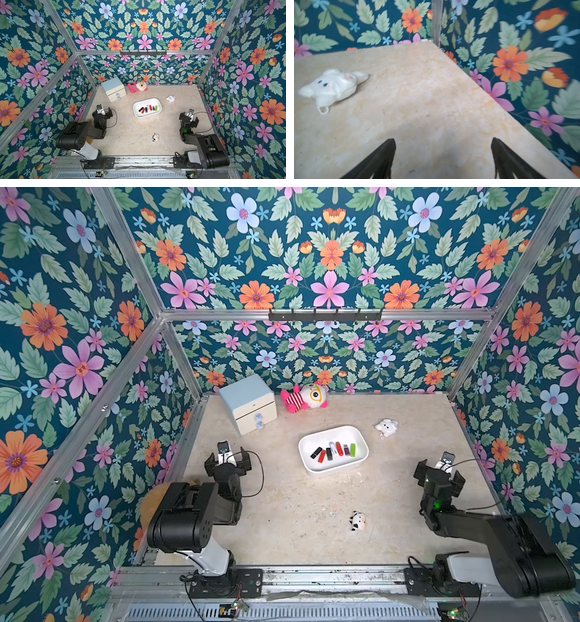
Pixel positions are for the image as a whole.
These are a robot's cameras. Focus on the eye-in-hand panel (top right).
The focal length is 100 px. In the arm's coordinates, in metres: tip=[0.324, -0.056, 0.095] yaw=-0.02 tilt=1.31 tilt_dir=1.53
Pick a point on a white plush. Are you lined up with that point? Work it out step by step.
White plush: pixel (332, 86)
Spot straight below the gripper: (435, 169)
Offset right in the picture ≈ -0.202 m
Offset up in the picture ≈ 0.105 m
Picture right, in the arm's axes = (cos(yaw), sin(yaw)) = (cos(-0.02), sin(-0.02)) = (1.000, -0.020)
Picture up, in the arm's axes = (-sin(yaw), cos(yaw)) = (0.020, 1.000)
Move = offset right × picture right + offset up × picture up = -0.202 × (1.000, -0.020) + 0.105 × (0.020, 1.000) = (-0.200, 0.109) m
Target = tip + move = (0.324, -0.056) + (-0.200, 0.109) = (0.124, 0.053) m
Length of the move = √((-0.200)² + 0.109²) = 0.228 m
Lined up (within 0.02 m)? 0.228 ≥ 0.02, so no
